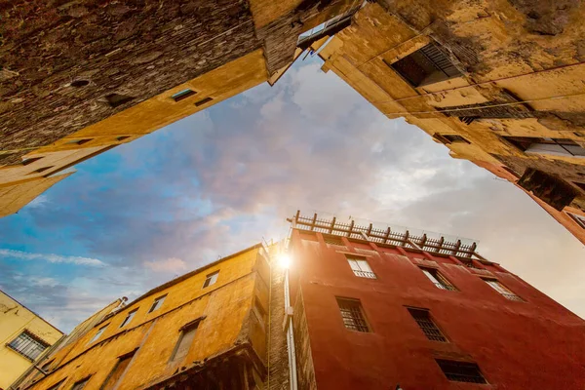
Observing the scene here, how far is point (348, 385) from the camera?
6.39 m

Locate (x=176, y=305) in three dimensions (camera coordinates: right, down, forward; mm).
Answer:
(-6247, 5984, 13023)

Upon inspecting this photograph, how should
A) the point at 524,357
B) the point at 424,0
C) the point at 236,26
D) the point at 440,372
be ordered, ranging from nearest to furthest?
the point at 236,26
the point at 424,0
the point at 440,372
the point at 524,357

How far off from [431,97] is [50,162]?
34.9ft

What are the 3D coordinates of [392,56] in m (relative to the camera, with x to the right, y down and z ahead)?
(2.71, -3.76, 6.52)

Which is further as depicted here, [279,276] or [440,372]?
[279,276]

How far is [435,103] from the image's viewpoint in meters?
7.39

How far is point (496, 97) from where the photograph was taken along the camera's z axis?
5.64m

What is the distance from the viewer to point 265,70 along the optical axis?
6.52 m

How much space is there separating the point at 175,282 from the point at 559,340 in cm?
2035

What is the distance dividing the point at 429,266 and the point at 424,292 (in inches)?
136

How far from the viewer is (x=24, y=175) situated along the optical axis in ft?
20.1

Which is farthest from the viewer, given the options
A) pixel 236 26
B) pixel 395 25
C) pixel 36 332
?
pixel 36 332

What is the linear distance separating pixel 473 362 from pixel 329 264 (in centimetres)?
601

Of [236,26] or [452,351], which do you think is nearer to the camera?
[236,26]

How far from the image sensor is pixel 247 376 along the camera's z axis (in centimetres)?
780

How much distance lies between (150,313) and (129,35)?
51.1ft

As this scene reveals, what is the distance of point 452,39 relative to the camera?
16.2 ft

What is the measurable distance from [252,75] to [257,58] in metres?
0.94

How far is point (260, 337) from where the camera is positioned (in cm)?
980

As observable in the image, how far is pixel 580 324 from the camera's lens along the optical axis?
39.4ft

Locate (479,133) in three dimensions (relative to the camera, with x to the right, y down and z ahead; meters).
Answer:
(5.84, -1.94, 7.54)

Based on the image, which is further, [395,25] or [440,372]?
[440,372]
